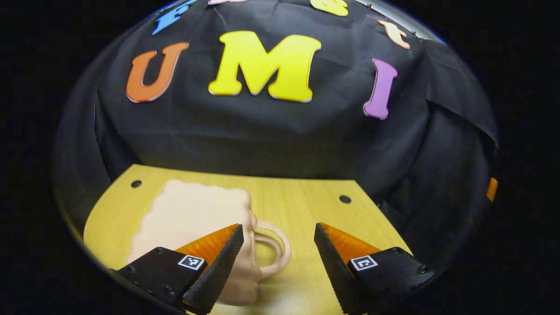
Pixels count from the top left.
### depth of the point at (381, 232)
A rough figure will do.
about 36 cm

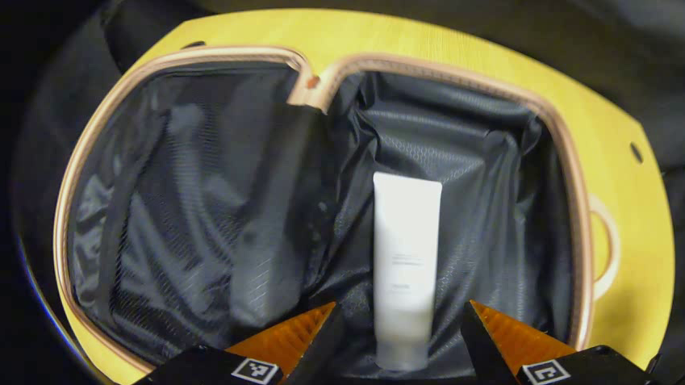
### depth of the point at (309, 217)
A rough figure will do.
about 16 cm

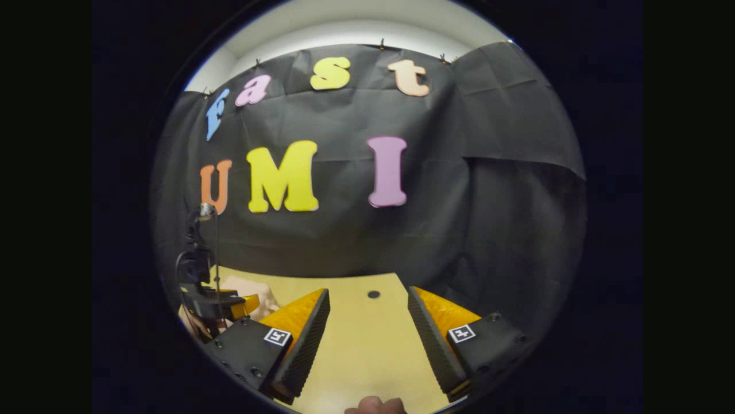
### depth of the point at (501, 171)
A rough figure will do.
about 66 cm

